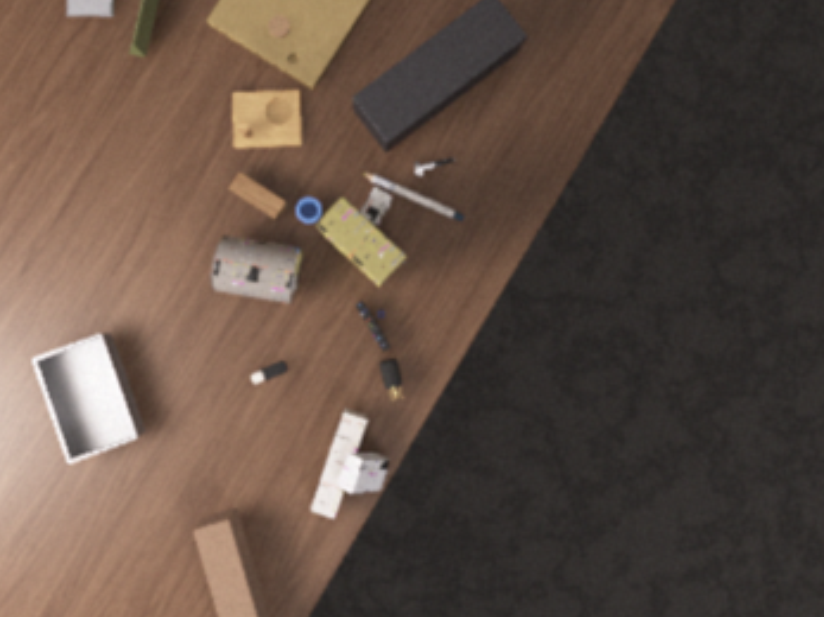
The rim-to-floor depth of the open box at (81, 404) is 1.6 inches.
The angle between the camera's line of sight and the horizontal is 87°.
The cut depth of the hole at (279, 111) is 0.3 inches.
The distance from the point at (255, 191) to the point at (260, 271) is 4.5 inches.
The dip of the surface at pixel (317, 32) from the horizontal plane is 0°.
